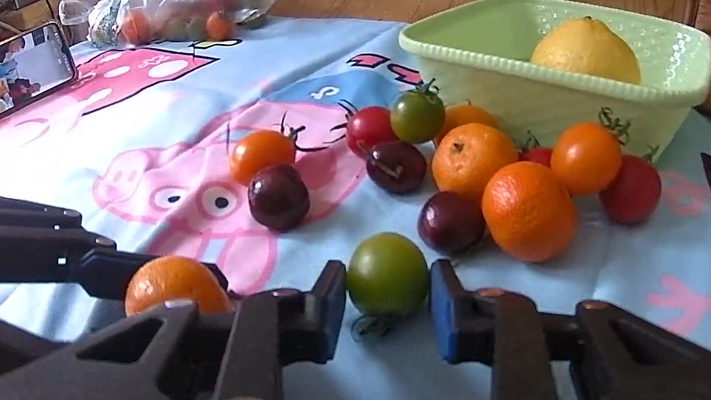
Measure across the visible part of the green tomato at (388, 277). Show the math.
Actual size ≈ 2.5 cm
Endpoints: (388, 232), (388, 316)
Size in the image = 316 − 232 = 84 px
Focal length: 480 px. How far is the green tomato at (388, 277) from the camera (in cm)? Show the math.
Distance from the camera = focal length × actual size / size in the image = 480 × 2.5 / 84 = 14.3 cm
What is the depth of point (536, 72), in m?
0.205
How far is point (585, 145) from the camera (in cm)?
17.8
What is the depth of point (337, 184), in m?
0.233
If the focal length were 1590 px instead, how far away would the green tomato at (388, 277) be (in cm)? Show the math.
Distance from the camera = focal length × actual size / size in the image = 1590 × 2.5 / 84 = 47.3 cm
